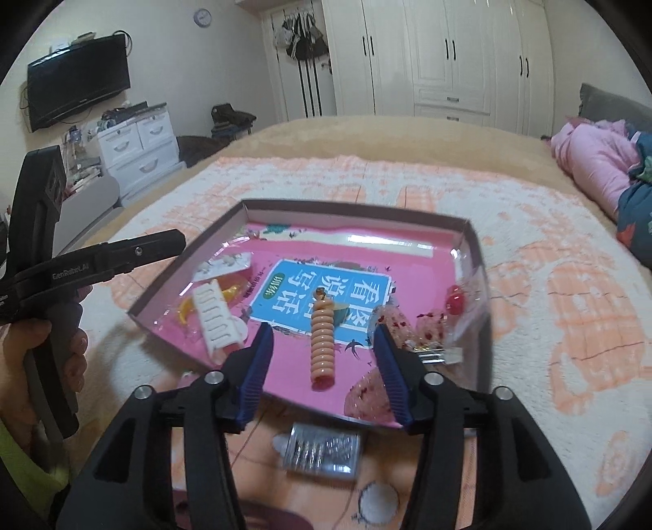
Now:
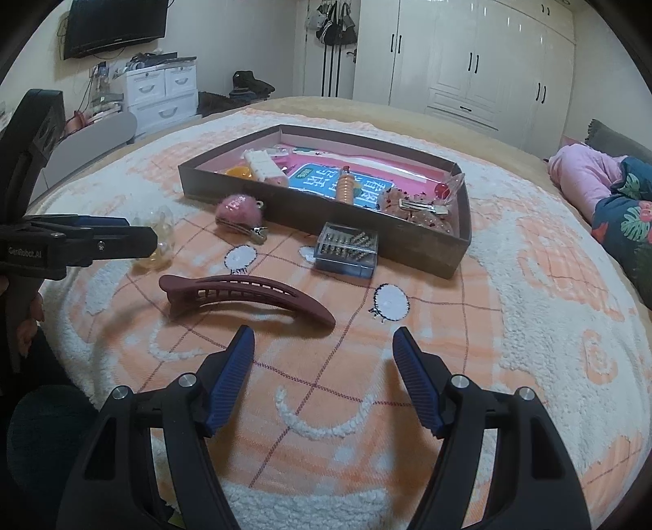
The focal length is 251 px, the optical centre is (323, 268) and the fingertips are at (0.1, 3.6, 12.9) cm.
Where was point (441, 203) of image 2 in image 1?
[453, 339]
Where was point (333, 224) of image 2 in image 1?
[303, 425]
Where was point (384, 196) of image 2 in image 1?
[376, 317]
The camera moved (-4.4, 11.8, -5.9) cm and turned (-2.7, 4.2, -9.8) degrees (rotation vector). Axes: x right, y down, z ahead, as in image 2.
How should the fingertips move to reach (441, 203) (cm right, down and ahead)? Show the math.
Same point in image 1: (453, 339)
Lens distortion: too large to triangulate
Depth ≈ 21.5 cm
Right of the camera ≈ 11.3 cm
Down from the camera ≈ -6.2 cm
From the fingertips = (right, down, depth) - fingertips = (11.3, -6.2, 21.5) - (0.1, 3.6, 12.9) = (11.2, -9.8, 8.6) cm
Is that point where the fingertips would close? no
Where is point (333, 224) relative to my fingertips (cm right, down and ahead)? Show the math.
Same point in image 1: (303, 425)
Lens distortion: too large to triangulate
Depth ≈ 19.0 cm
Right of the camera = (x - centre x) · depth / focal length = (333 - 323) · 19.0 / 251 = 0.8 cm
Down from the camera = (y - centre y) · depth / focal length = (224 - 268) · 19.0 / 251 = -3.3 cm
From the fingertips = (right, down, depth) - fingertips = (0.8, -3.3, 19.0) - (0.1, 3.6, 12.9) = (0.7, -6.9, 6.1) cm
Is that point where the fingertips would close? no
